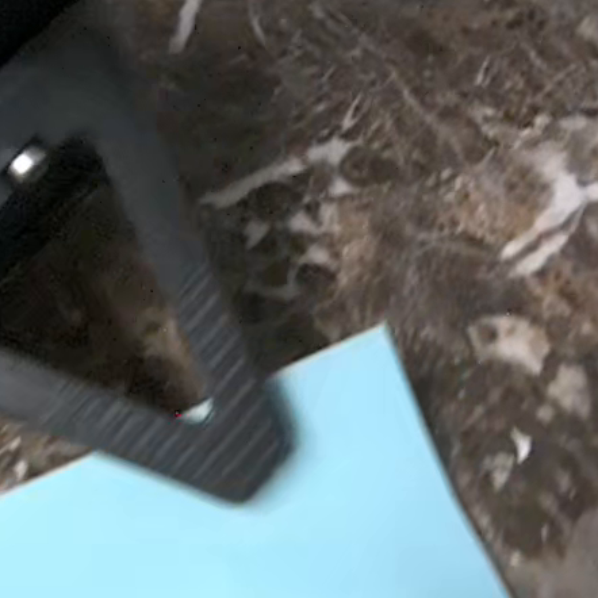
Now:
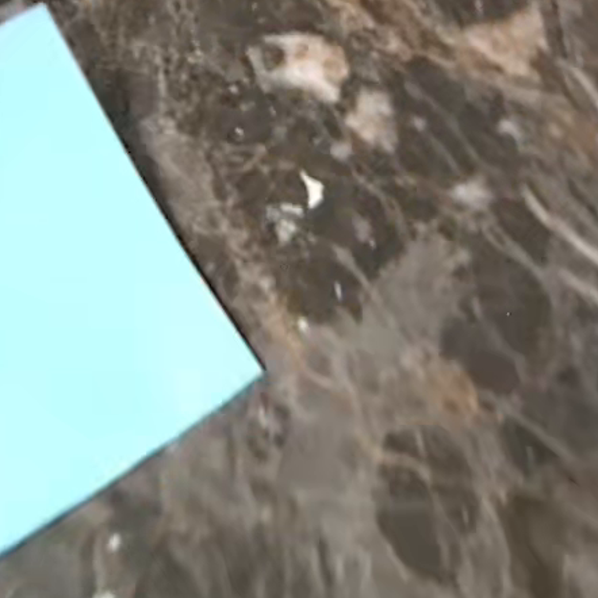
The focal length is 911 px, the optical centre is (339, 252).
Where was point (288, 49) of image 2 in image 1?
[500, 328]
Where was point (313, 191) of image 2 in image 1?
[522, 446]
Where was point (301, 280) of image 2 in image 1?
[513, 521]
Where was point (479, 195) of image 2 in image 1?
out of view
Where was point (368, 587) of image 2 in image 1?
out of view
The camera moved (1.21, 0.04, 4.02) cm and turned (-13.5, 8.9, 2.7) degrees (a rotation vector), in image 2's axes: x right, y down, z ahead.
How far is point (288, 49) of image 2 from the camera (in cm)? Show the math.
Match in image 1: (500, 328)
Lens distortion: small, but non-square pixels can throw off triangulation
Estimated depth ≈ 15.5 cm
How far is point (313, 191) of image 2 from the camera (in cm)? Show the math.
Match in image 1: (522, 446)
Lens distortion: small, but non-square pixels can throw off triangulation
Estimated depth ≈ 14.4 cm
